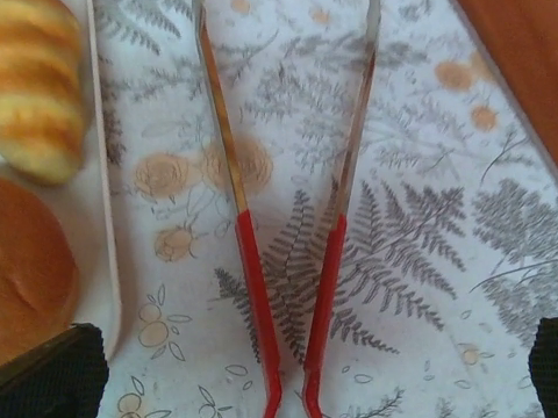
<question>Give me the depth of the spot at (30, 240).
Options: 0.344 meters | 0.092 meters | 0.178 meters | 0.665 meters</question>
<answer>0.178 meters</answer>
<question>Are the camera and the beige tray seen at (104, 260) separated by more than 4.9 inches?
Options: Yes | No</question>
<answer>Yes</answer>
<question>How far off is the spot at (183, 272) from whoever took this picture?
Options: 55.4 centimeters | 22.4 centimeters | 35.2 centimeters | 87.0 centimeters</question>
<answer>22.4 centimeters</answer>
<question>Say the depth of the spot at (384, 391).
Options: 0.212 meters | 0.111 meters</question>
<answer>0.212 meters</answer>
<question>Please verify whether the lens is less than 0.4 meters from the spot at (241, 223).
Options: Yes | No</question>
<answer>Yes</answer>
